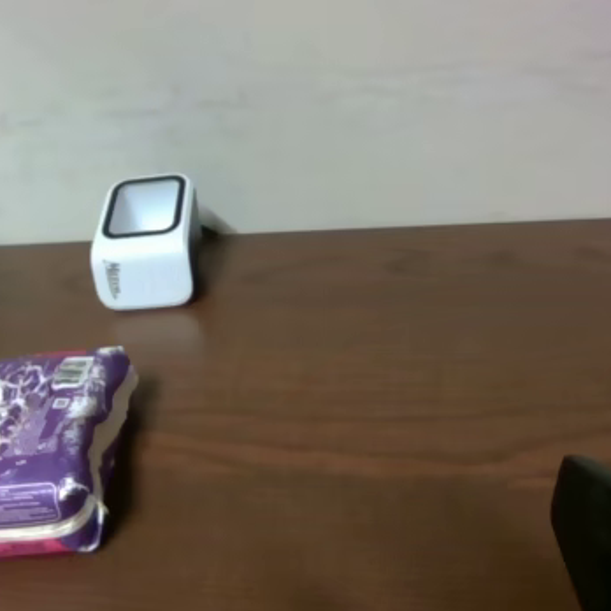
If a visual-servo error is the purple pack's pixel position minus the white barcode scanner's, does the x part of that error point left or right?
Left

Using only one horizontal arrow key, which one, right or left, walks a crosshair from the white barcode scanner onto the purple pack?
Left

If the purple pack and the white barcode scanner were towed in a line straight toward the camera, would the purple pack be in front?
Yes

